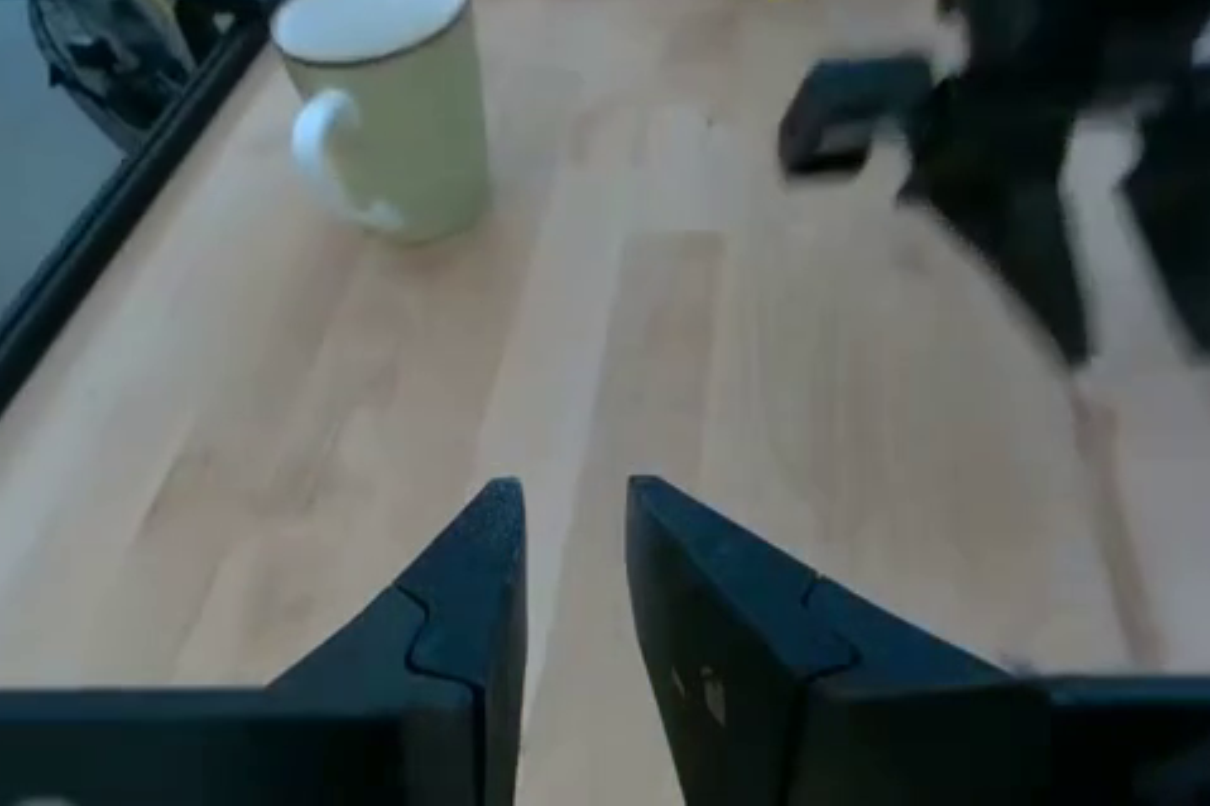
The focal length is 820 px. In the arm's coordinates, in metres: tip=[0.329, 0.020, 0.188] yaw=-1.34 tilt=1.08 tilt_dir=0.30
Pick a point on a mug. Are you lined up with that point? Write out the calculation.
Mug: at (375, 24)
Going straight down, the gripper lands: below the image
Error right in the image ≈ -0.074 m
Error up in the image ≈ 0.299 m
Image right, in the arm's axes = (cos(yaw), sin(yaw)) = (cos(-1.34), sin(-1.34)) = (0.229, -0.973)
Image up, in the arm's axes = (-sin(yaw), cos(yaw)) = (0.973, 0.229)
Move = error right × image right + error up × image up = -0.074 × (0.229, -0.973) + 0.299 × (0.973, 0.229) = (0.274, 0.140) m
Goal = tip + move = (0.329, 0.020) + (0.274, 0.140) = (0.603, 0.160) m
Distance to move = √(0.274² + 0.140²) = 0.308 m
Lined up (within 0.02 m)? 0.308 ≥ 0.02, so no
